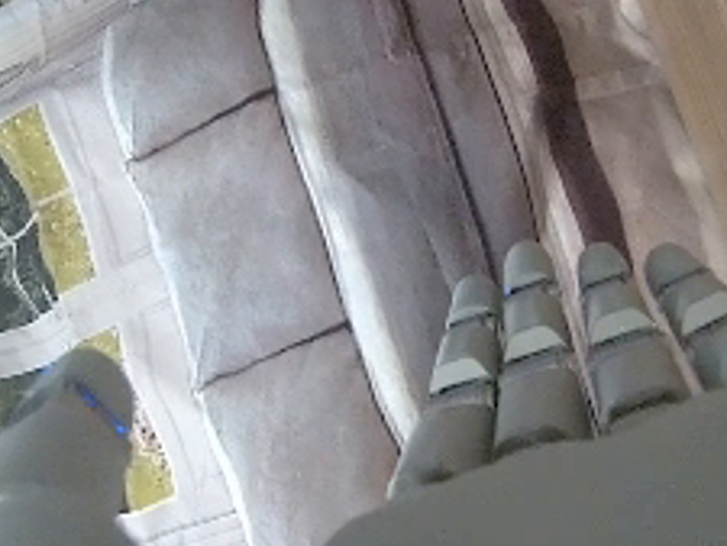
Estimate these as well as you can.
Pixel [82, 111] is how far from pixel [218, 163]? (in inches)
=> roughly 5 inches
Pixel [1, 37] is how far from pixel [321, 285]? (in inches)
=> roughly 18 inches
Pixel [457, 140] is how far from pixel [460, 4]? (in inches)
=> roughly 4 inches
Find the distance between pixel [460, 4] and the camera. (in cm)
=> It's roughly 58 centimeters from the lens.
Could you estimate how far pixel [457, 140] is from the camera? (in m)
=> Its depth is about 0.57 meters.
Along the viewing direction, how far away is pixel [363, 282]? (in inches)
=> It's 22 inches away.
